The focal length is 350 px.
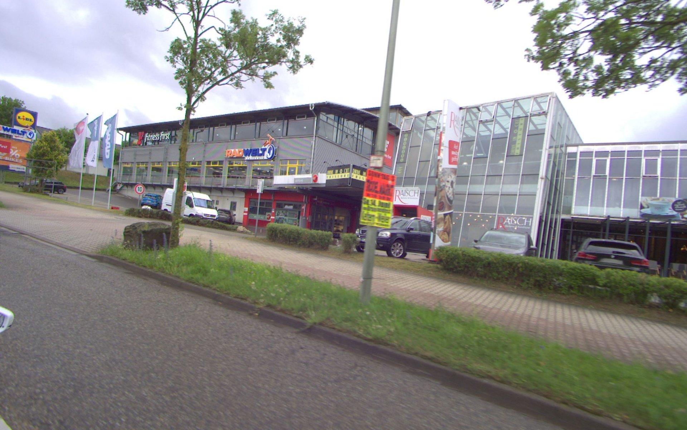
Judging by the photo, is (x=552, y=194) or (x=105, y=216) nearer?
(x=105, y=216)

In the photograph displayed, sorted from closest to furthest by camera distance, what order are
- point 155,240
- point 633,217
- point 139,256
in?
point 139,256
point 155,240
point 633,217

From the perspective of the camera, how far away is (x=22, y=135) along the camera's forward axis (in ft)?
149

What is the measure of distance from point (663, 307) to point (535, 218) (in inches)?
527

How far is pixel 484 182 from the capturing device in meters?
23.6

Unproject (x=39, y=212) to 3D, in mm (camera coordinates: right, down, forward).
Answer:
(-13961, -524, 16137)

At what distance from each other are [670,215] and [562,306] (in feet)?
59.1

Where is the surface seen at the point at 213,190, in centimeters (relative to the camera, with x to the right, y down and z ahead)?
(-1563, -395, 4175)

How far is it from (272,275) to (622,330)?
22.3ft

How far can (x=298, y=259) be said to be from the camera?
1103cm

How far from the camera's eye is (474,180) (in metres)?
24.3

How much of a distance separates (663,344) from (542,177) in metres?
17.1

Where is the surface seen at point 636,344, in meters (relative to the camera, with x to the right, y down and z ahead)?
(4.83, 1.91, 5.86)

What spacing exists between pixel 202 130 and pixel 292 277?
5055cm

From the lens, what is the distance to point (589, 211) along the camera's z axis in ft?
73.7

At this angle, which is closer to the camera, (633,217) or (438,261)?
(438,261)

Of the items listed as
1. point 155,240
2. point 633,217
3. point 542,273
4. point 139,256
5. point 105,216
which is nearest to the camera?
point 139,256

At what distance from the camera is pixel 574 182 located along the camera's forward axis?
23687 millimetres

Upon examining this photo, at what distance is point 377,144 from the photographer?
229 inches

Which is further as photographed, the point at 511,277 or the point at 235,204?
the point at 235,204

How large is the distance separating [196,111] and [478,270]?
878 cm

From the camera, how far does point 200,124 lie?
44.2 metres

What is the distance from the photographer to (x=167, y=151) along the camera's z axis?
47463 mm
